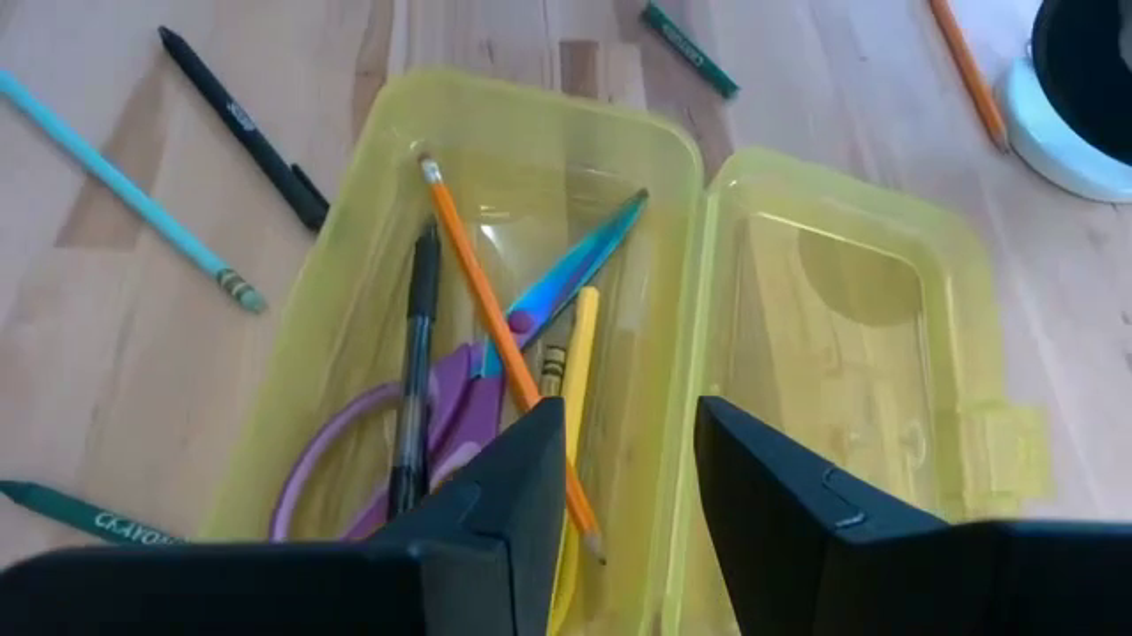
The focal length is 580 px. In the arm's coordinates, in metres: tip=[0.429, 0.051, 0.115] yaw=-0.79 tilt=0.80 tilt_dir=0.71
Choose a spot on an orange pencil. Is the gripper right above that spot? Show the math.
Orange pencil: at (504, 345)
Going straight down, the gripper lands at: (582, 501)
Gap right in the picture ~ -0.031 m
Gap up in the picture ~ 0.056 m
Picture right, in the arm's axes = (cos(yaw), sin(yaw)) = (cos(-0.79), sin(-0.79)) = (0.704, -0.710)
Picture up, in the arm's axes = (-sin(yaw), cos(yaw)) = (0.710, 0.704)
Move = gap right * picture right + gap up * picture up = -0.031 * (0.704, -0.710) + 0.056 * (0.710, 0.704) = (0.018, 0.061) m
Goal = tip + move = (0.429, 0.051) + (0.018, 0.061) = (0.447, 0.112) m
Distance to move = sqrt(0.018**2 + 0.061**2) = 0.064 m
Lined up (within 0.02 m)? 0.064 >= 0.02, so no
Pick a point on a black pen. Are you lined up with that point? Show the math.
Black pen: at (420, 361)
Going straight down, the gripper lands at: (582, 501)
Gap right in the picture ~ -0.064 m
Gap up in the picture ~ 0.051 m
Picture right, in the arm's axes = (cos(yaw), sin(yaw)) = (cos(-0.79), sin(-0.79)) = (0.704, -0.710)
Picture up, in the arm's axes = (-sin(yaw), cos(yaw)) = (0.710, 0.704)
Move = gap right * picture right + gap up * picture up = -0.064 * (0.704, -0.710) + 0.051 * (0.710, 0.704) = (-0.009, 0.081) m
Goal = tip + move = (0.429, 0.051) + (-0.009, 0.081) = (0.420, 0.132) m
Distance to move = sqrt((-0.009)**2 + 0.081**2) = 0.081 m
Lined up (within 0.02 m)? 0.081 >= 0.02, so no
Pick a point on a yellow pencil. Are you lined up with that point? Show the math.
Yellow pencil: at (570, 382)
Going straight down, the gripper lands at: (582, 501)
Gap right in the picture ~ -0.005 m
Gap up in the picture ~ 0.046 m
Picture right, in the arm's axes = (cos(yaw), sin(yaw)) = (cos(-0.79), sin(-0.79)) = (0.704, -0.710)
Picture up, in the arm's axes = (-sin(yaw), cos(yaw)) = (0.710, 0.704)
Move = gap right * picture right + gap up * picture up = -0.005 * (0.704, -0.710) + 0.046 * (0.710, 0.704) = (0.029, 0.036) m
Goal = tip + move = (0.429, 0.051) + (0.029, 0.036) = (0.458, 0.087) m
Distance to move = sqrt(0.029**2 + 0.036**2) = 0.046 m
Lined up (within 0.02 m)? 0.046 >= 0.02, so no
